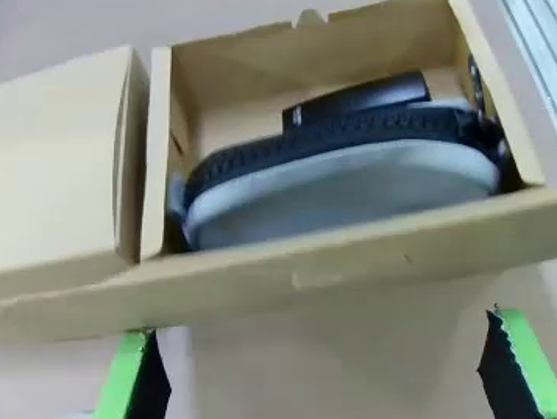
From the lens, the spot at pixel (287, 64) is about 45.6 centimeters away.
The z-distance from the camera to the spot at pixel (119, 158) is 36.9 centimeters.
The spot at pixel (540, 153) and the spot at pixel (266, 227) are 22.0 centimeters apart.
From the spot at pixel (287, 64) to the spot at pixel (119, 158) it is 16.7 centimeters.
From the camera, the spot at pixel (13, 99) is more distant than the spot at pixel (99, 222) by 7.5 centimeters.
